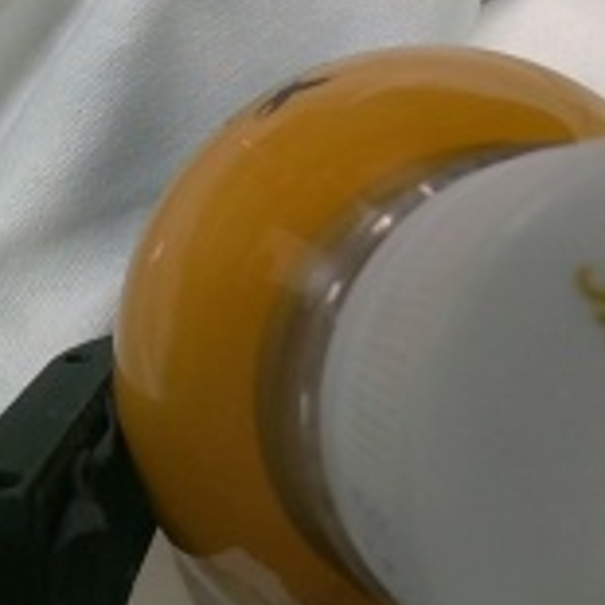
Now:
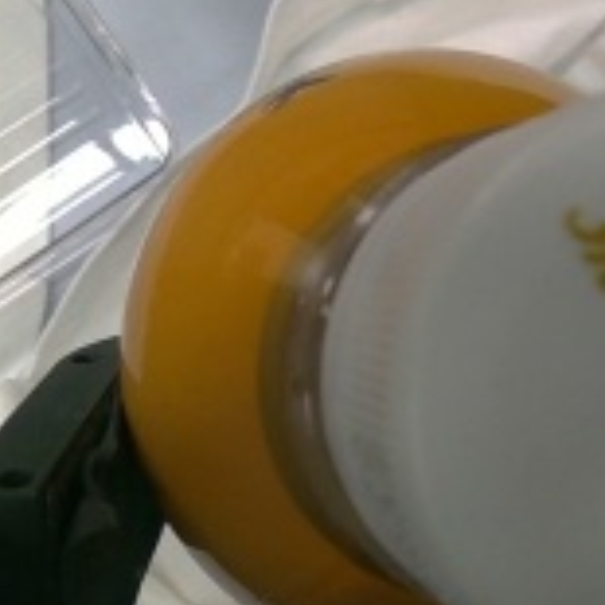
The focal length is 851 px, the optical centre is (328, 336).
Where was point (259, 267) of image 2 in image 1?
moved
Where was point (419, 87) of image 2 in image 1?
moved
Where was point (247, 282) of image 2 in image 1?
moved
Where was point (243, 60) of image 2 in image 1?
out of view
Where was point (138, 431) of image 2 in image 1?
on the gripper
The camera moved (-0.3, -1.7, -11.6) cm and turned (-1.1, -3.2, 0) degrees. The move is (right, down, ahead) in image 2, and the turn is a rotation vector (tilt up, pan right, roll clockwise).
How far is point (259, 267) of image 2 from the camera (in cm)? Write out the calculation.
Match in image 1: it moved, so can't triangulate
Depth by eye ~ 7.8 cm
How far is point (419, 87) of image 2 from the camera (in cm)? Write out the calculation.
Match in image 1: it moved, so can't triangulate
Depth by eye ~ 8.2 cm
